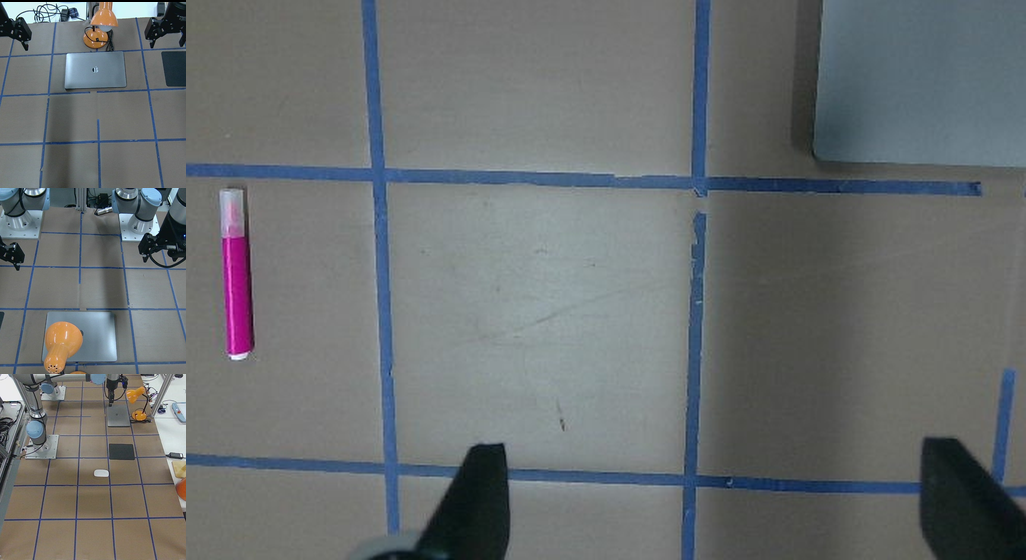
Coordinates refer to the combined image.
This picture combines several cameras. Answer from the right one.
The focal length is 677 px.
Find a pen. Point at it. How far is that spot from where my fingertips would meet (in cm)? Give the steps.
Where the fingertips would meet: pixel (710, 455), depth ~ 16.0 cm
Pen: pixel (239, 295), depth ~ 51.9 cm
Forward = object depth - fingertip depth = 51.9 - 16.0 = 35.9 cm
Right of the fingertips ~ -33.3 cm
Down from the fingertips ~ 0.6 cm
Straight-line distance = sqrt(forward**2 + right**2 + down**2) = sqrt(35.9**2 + (-33.3)**2 + 0.6**2) = 49.0 cm
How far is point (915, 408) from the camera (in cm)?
52.4
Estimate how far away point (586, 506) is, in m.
0.55
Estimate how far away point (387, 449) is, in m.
0.55
